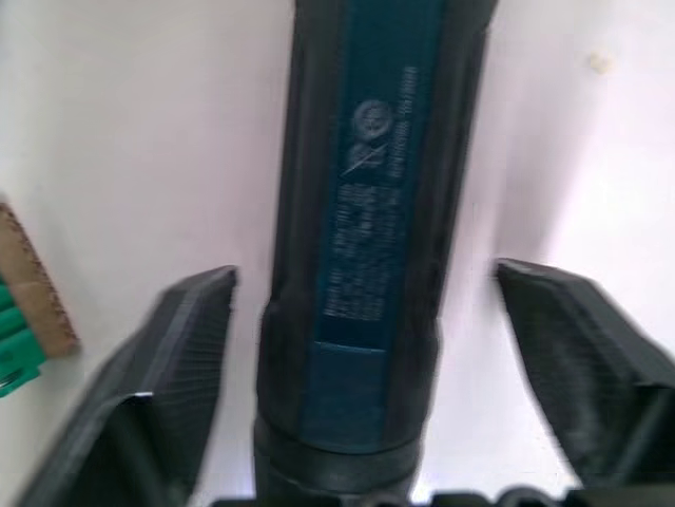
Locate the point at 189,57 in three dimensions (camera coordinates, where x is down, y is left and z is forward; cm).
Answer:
(-4.2, 3.3, 9.0)

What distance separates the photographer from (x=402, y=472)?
8.8cm

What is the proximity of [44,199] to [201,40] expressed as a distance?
0.057 m

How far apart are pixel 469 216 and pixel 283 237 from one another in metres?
0.045

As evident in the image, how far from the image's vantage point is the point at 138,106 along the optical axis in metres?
0.095

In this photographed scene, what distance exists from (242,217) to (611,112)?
0.286ft

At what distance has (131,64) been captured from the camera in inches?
3.64

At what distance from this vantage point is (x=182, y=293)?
7.9cm

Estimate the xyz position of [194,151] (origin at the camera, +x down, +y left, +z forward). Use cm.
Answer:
(-2.3, 3.3, 9.5)

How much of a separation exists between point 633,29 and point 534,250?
0.051m

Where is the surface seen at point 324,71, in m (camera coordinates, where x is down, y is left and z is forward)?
(-0.031, 0.002, 0.070)

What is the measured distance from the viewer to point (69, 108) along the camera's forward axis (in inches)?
3.80

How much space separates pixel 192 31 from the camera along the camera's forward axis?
0.290ft

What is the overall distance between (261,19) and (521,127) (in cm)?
6.1

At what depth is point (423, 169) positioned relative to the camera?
71mm

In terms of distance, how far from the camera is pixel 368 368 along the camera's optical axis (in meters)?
0.080

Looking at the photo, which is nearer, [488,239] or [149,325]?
[149,325]

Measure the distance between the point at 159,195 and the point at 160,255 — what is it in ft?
0.048

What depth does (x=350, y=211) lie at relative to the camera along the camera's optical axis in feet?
0.235
